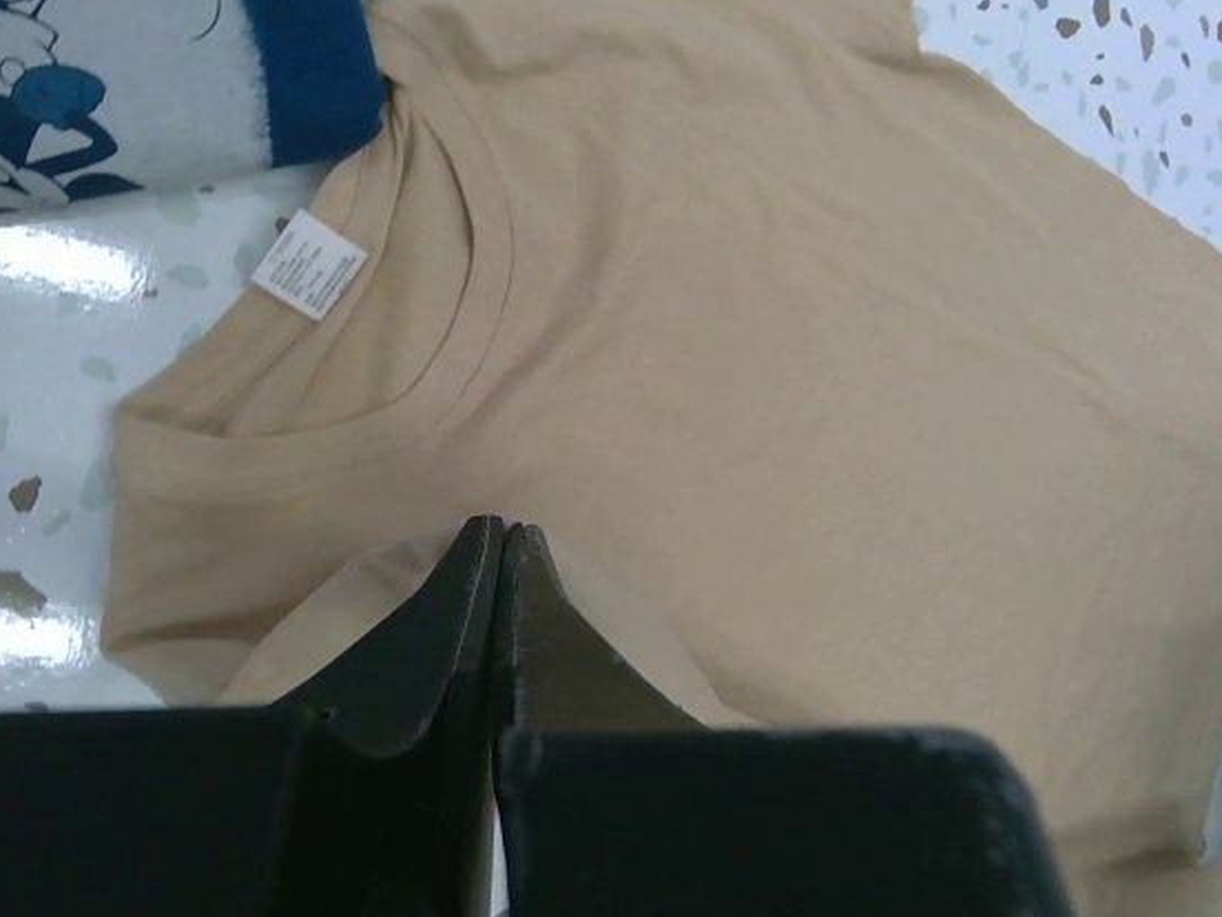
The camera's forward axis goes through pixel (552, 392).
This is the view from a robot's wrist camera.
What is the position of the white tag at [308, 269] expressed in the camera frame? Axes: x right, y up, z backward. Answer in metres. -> (-0.087, 0.044, -0.306)
